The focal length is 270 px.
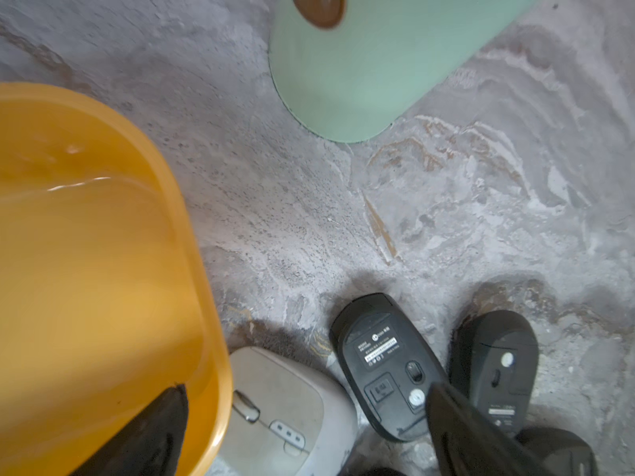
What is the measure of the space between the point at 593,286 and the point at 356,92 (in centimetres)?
29.7

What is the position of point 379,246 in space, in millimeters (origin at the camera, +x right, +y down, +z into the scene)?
(45, 6, 200)

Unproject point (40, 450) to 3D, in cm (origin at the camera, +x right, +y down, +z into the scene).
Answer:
(-15.3, 11.0, 13.8)

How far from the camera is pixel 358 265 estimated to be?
0.20m

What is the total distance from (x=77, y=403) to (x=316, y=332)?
14.4 cm

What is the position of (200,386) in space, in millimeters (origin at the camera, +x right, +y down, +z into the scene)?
(-67, 79, 148)

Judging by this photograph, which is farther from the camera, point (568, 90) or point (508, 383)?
point (568, 90)

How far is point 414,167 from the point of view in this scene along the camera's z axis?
20.9 centimetres

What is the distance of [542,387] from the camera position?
0.808 feet

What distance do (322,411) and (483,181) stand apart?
0.678 feet

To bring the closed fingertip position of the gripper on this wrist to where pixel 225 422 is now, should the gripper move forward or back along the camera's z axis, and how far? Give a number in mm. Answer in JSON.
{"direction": "forward", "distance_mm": 21}

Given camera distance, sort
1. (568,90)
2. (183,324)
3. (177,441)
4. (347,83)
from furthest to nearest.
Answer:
1. (568,90)
2. (183,324)
3. (347,83)
4. (177,441)

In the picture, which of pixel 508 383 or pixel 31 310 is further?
pixel 508 383

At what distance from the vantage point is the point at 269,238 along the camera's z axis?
6.99 inches

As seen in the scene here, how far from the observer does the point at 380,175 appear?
0.20m

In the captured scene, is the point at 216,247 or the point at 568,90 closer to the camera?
the point at 216,247

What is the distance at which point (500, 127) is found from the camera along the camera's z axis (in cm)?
23.2

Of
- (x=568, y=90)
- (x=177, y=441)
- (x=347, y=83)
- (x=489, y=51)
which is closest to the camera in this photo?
(x=177, y=441)

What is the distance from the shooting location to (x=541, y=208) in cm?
24.4

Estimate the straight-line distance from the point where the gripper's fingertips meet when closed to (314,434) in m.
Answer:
0.08

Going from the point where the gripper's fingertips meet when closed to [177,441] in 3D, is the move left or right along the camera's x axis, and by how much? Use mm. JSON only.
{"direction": "left", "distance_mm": 41}

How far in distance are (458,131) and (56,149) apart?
0.26 meters

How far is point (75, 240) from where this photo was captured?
5.67 inches

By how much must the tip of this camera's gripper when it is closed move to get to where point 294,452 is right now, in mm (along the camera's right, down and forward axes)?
(-10, 63, 55)

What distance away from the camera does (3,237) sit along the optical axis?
135mm

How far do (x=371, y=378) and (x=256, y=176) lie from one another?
0.463 ft

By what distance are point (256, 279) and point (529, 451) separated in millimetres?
247
